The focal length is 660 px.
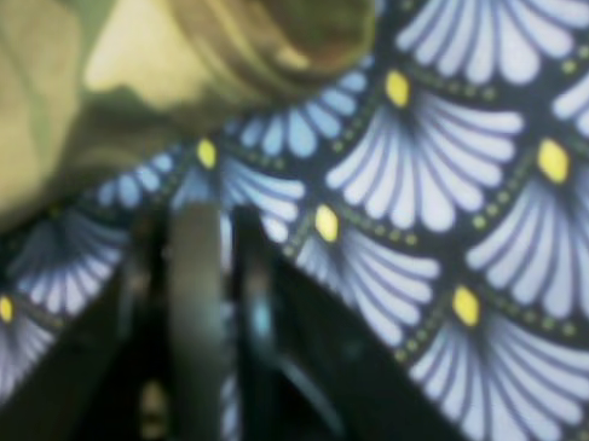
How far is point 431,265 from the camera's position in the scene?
11.3cm

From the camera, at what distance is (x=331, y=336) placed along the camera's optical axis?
82mm

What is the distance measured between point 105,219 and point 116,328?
0.058 meters

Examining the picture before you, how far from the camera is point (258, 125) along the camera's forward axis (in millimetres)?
127

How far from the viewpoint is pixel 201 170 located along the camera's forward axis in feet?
0.424

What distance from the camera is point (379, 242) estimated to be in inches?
4.58

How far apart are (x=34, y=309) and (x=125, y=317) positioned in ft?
0.215

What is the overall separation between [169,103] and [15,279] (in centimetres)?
5.6

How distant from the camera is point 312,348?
0.080 metres

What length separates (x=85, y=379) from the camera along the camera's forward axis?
73mm

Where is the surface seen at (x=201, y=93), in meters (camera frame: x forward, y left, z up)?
(0.120, 0.017, 0.022)

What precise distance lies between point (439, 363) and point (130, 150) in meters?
0.070

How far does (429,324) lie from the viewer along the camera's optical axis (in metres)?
0.111

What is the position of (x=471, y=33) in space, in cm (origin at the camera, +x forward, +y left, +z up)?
(11.6, -2.8, 3.0)

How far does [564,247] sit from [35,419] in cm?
8.1

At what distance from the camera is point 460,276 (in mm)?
111

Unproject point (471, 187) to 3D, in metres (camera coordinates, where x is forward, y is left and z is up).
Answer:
(0.112, -0.028, 0.005)

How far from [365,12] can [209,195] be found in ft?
0.138
